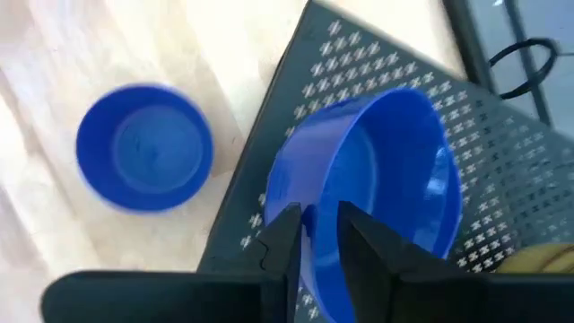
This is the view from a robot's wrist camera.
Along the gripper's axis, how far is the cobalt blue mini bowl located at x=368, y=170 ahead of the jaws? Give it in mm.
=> 64
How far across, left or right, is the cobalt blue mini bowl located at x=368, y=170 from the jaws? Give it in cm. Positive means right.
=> 3.7
